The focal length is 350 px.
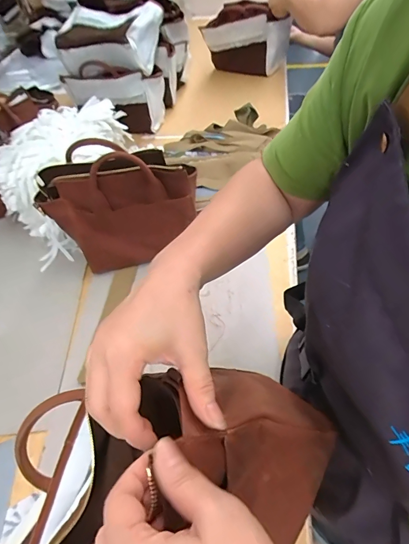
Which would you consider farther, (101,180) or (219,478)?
(101,180)

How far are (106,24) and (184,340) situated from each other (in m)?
1.037

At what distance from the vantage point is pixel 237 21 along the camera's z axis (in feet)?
3.591

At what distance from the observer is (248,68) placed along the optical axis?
126.0 cm

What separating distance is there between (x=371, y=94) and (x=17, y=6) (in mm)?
1479

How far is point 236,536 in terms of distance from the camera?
0.158 meters

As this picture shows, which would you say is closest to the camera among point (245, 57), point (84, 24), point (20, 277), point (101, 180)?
point (101, 180)

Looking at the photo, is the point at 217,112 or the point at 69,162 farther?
the point at 217,112

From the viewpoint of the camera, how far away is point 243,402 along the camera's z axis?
0.306 m

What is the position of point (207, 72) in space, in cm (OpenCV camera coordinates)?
(1.1, -73.7, 130.8)

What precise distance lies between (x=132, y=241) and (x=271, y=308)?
293 millimetres

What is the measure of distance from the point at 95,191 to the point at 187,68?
881mm

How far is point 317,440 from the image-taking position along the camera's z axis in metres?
0.309

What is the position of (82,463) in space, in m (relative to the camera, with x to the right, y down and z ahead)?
(-0.121, 0.190, 0.356)

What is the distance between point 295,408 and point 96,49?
94.4 cm

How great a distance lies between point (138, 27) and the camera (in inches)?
34.15

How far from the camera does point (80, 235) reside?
2.180ft

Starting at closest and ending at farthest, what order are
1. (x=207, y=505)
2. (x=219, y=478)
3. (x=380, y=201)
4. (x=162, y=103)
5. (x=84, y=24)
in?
(x=207, y=505) < (x=380, y=201) < (x=219, y=478) < (x=84, y=24) < (x=162, y=103)

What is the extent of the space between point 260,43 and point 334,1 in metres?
0.357

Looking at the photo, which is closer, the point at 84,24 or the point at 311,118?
the point at 311,118

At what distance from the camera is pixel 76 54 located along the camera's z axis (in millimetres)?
897

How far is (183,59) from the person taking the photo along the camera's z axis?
1.162 metres

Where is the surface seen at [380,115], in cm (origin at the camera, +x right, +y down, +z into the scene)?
(10.6, -9.4, 21.0)
